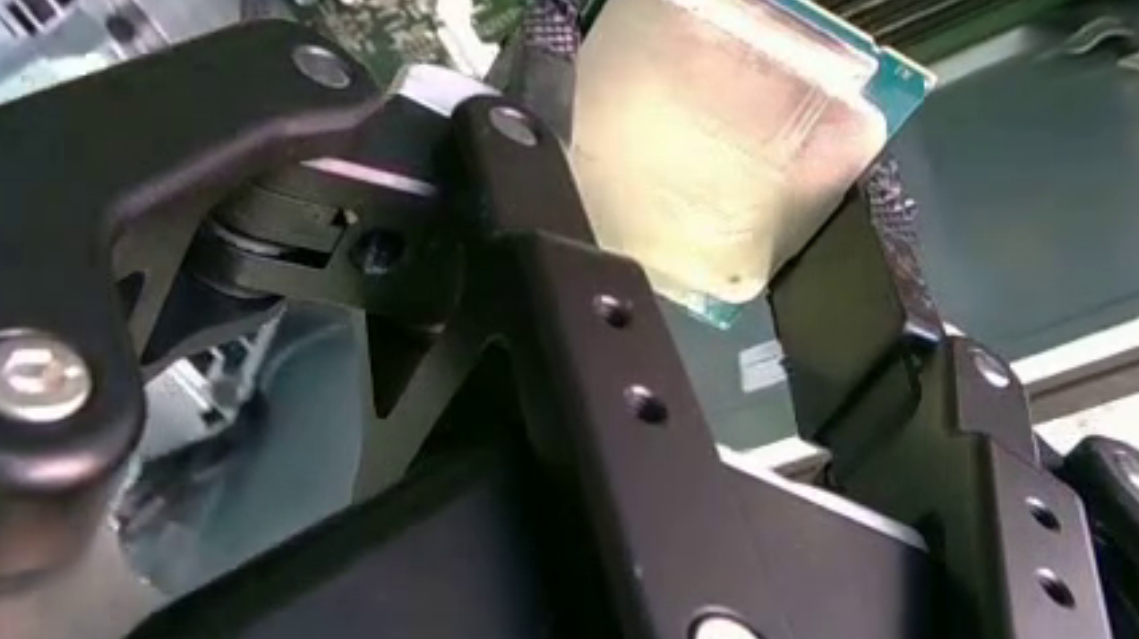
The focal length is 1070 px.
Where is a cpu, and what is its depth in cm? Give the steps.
Pixel: (732, 132)
Edge pixels: (577, 51), (837, 207)
Span in the image = sqrt((837 - 577)^2 + (207 - 51)^2) = 303 px
True span ≈ 4.2 cm
Distance from the camera = focal length * true span / span in the image = 1070 * 4.2 / 303 = 14.8 cm
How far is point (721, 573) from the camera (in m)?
0.068
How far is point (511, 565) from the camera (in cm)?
7.0
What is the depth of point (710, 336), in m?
0.292
